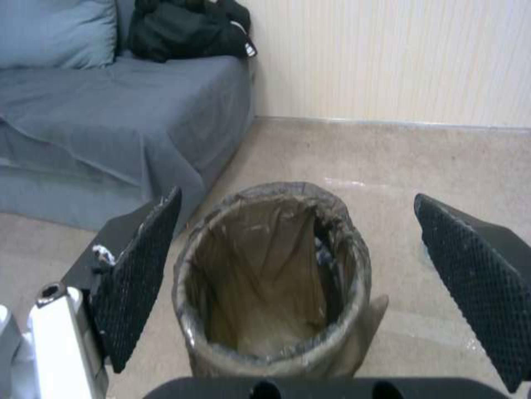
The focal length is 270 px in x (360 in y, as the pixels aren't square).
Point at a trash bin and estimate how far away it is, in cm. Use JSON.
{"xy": [271, 292], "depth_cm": 53.2}
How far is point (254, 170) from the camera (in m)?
1.023
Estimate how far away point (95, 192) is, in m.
0.760
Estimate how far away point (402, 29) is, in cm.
102.6
